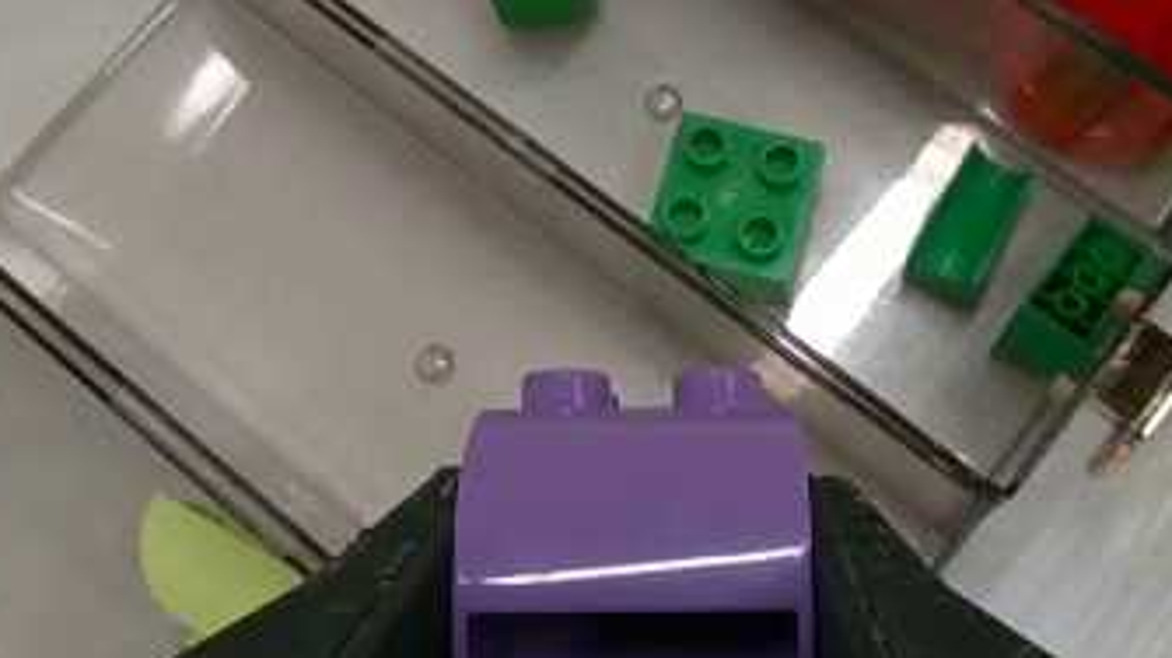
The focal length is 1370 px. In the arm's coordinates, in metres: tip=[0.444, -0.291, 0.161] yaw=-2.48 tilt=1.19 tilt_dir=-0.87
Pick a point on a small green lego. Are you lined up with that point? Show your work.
Small green lego: pixel (739, 183)
Spot straight below the gripper: (638, 500)
Offset right in the picture ≈ 0.006 m
Offset up in the picture ≈ 0.089 m
Picture right, in the arm's axes = (cos(yaw), sin(yaw)) = (cos(-2.48), sin(-2.48)) = (-0.789, -0.614)
Picture up, in the arm's axes = (-sin(yaw), cos(yaw)) = (0.614, -0.789)
Move = offset right * picture right + offset up * picture up = 0.006 * (-0.789, -0.614) + 0.089 * (0.614, -0.789) = (0.050, -0.074) m
Target = tip + move = (0.444, -0.291) + (0.050, -0.074) = (0.494, -0.365) m
Length of the move = sqrt(0.050^2 + (-0.074)^2) = 0.089 m
Lined up (within 0.02 m)? 0.089 >= 0.02, so no
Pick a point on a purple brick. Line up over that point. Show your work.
Purple brick: pixel (631, 610)
Spot straight below the gripper: (638, 500)
Offset right in the picture ≈ 0.003 m
Offset up in the picture ≈ -0.015 m
Picture right, in the arm's axes = (cos(yaw), sin(yaw)) = (cos(-2.48), sin(-2.48)) = (-0.789, -0.614)
Picture up, in the arm's axes = (-sin(yaw), cos(yaw)) = (0.614, -0.789)
Move = offset right * picture right + offset up * picture up = 0.003 * (-0.789, -0.614) + (-0.015) * (0.614, -0.789) = (-0.012, 0.010) m
Target = tip + move = (0.444, -0.291) + (-0.012, 0.010) = (0.432, -0.281) m
Length of the move = sqrt((-0.012)^2 + 0.010^2) = 0.016 m
Already lined up (within 0.02 m)? 0.016 < 0.02, so yes
